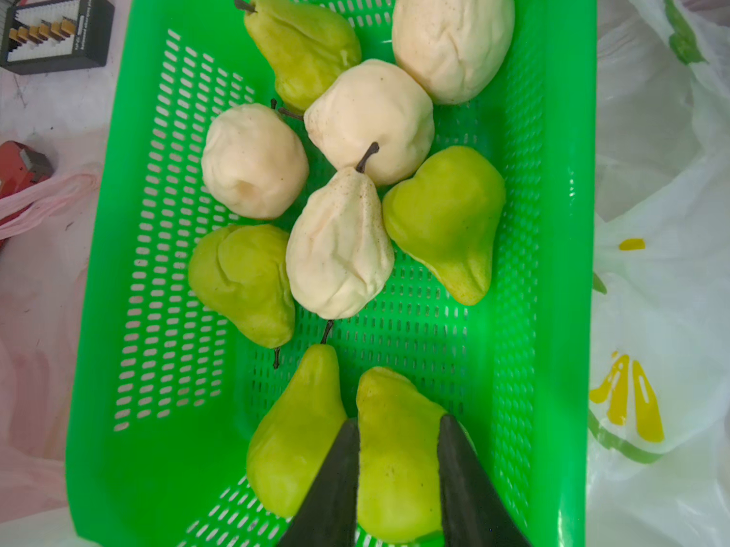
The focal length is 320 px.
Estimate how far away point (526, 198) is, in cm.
16.1
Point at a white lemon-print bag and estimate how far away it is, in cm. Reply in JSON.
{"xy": [729, 143], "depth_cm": 15.4}
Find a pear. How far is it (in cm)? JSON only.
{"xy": [442, 210], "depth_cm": 17.6}
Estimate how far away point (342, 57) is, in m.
0.216
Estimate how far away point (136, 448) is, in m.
0.208
